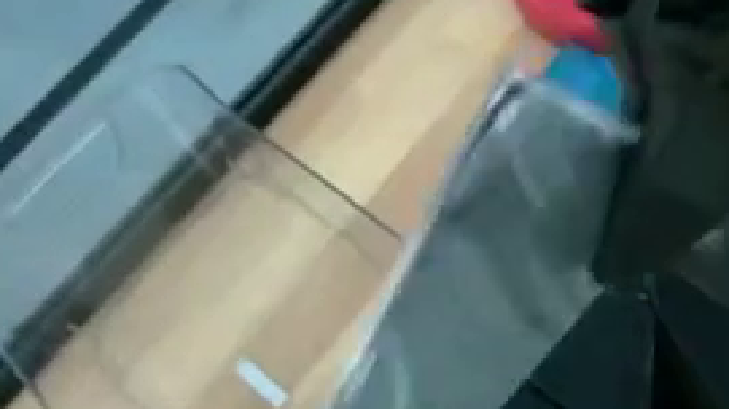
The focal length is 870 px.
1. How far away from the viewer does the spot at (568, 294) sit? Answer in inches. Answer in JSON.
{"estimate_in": 8.4}
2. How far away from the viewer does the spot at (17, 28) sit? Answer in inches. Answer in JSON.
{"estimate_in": 80.0}
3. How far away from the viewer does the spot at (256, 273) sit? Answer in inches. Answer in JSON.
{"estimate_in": 21.2}
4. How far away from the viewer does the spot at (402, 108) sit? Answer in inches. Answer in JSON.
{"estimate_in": 21.9}
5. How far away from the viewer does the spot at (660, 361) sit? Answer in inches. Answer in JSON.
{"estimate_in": 3.3}
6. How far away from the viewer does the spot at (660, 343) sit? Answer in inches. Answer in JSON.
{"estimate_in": 3.3}
